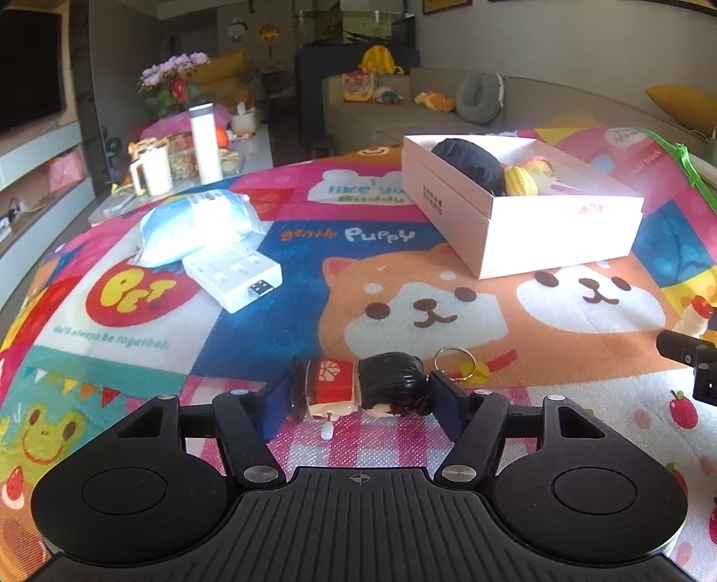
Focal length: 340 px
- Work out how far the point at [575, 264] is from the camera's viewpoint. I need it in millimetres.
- It's about 264 millimetres away.
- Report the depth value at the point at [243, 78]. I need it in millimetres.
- Somewhere near 3184 millimetres.
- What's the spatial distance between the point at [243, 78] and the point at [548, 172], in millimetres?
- ~4060 millimetres
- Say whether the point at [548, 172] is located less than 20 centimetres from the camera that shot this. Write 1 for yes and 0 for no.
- 0
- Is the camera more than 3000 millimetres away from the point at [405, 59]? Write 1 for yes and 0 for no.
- 0
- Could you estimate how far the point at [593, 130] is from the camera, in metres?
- The point at [593, 130] sits about 0.370 metres away.
